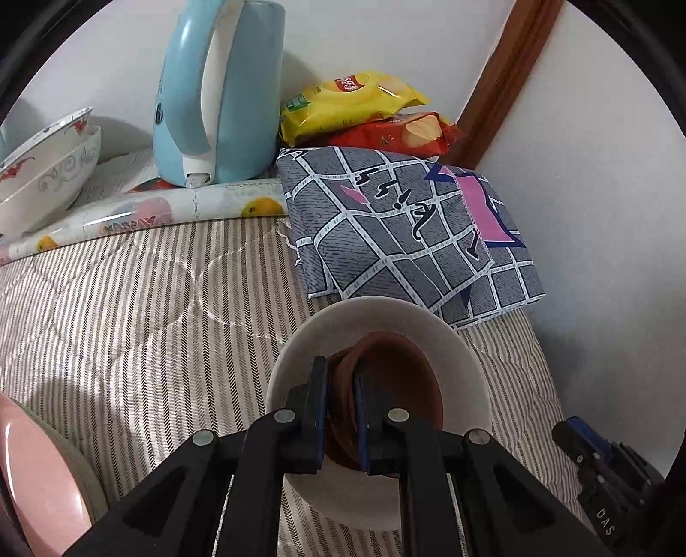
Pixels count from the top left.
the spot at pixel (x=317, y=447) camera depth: 0.069 m
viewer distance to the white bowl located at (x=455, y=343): 0.147 m
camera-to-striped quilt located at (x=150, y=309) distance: 0.162 m
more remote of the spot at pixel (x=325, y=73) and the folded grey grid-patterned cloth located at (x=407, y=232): the spot at pixel (x=325, y=73)
